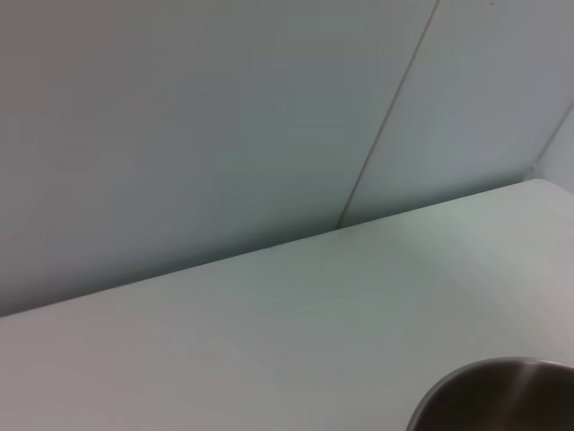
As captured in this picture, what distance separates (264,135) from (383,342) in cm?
16.2

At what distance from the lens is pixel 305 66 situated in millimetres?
350

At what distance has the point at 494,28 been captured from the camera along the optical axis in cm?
46.6

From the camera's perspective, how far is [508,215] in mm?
594

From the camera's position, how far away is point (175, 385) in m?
0.300

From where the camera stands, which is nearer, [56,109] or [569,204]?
[56,109]

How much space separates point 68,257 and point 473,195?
453mm

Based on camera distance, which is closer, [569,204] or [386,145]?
[386,145]

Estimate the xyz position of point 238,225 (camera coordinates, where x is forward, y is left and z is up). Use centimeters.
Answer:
(41.4, 3.3, -0.6)

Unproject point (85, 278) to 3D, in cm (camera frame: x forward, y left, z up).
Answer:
(34.8, 12.4, -3.9)

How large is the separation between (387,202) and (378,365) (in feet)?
0.739

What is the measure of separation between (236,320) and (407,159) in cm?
25.5

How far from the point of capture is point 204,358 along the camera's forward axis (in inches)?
12.60

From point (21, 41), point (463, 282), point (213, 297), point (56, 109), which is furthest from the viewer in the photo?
point (463, 282)

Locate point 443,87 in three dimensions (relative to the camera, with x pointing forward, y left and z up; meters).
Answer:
(0.477, -0.141, 0.113)

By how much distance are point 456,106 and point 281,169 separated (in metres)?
0.209

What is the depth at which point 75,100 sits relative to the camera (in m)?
0.266

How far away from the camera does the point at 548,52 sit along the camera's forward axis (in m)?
0.563

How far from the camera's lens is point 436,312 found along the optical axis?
1.370 feet

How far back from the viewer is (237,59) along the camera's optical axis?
31.1 centimetres

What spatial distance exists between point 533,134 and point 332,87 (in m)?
0.406

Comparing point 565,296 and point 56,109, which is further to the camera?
point 565,296

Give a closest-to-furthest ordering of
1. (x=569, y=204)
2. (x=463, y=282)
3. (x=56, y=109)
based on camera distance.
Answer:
(x=56, y=109) → (x=463, y=282) → (x=569, y=204)
